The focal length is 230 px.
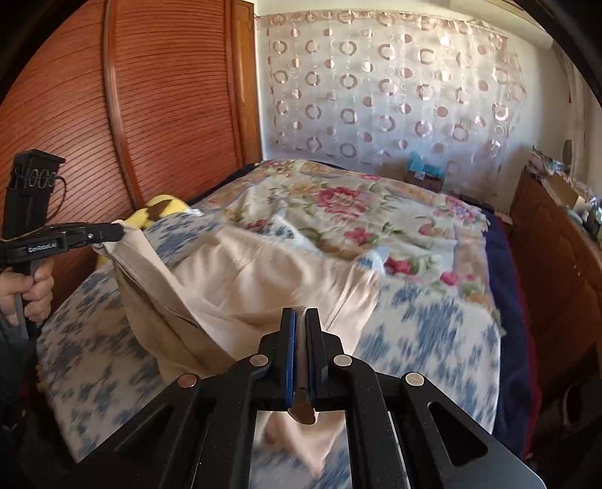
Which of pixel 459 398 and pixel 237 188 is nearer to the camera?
pixel 459 398

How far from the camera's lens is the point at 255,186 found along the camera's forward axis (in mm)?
1118

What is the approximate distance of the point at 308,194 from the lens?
1100 millimetres

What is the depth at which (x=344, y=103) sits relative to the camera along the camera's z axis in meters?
1.597

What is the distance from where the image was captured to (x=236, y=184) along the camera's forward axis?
3.697 feet

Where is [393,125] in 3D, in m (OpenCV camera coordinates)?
(0.752, -1.045, 1.539)

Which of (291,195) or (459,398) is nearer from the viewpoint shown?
(459,398)

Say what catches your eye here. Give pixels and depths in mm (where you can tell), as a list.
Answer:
- wooden wardrobe (150, 94): 632 mm
- garment (244, 285)

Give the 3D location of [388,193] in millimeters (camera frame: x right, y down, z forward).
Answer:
(452, -325, 1094)

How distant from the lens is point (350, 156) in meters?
1.868

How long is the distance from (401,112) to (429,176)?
0.555 meters

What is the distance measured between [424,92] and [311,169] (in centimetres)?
113.1

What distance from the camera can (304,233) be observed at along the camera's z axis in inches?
33.30

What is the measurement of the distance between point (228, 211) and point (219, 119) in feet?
1.836

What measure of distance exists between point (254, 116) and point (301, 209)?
1516 mm

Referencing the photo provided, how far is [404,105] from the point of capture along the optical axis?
4.568 ft

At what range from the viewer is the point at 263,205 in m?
1.015

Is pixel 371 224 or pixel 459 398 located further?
pixel 371 224
